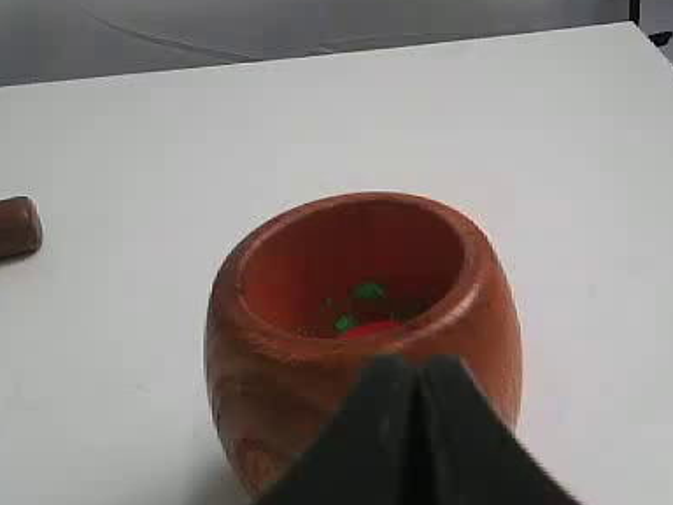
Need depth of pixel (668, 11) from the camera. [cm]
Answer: 114.2cm
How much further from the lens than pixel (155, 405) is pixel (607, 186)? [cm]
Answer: 10.0cm
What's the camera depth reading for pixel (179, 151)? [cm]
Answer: 56.5cm
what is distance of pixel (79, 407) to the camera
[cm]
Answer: 38.2cm
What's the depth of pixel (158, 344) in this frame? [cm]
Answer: 40.9cm
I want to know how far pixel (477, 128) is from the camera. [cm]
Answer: 54.8cm
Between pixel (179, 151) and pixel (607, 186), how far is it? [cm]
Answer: 26.9cm
